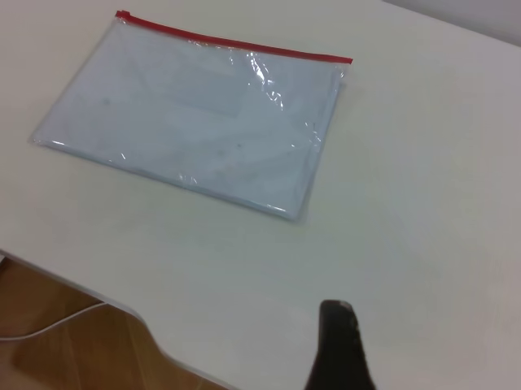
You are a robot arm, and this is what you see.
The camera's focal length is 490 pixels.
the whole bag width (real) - 319 mm
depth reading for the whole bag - 602 mm
